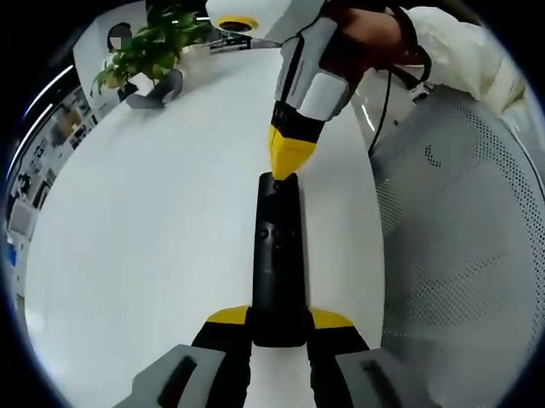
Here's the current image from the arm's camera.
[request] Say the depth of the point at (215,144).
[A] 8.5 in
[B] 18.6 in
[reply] A
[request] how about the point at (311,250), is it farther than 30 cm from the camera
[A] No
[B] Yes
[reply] A
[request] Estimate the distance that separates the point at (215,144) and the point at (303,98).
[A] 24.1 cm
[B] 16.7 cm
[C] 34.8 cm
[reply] B
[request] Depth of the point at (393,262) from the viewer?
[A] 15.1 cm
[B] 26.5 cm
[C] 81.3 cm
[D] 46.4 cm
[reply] A
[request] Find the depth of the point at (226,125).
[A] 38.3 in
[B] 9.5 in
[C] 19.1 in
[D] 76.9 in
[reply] B
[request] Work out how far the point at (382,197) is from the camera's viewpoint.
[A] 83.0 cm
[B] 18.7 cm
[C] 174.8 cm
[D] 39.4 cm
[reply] B
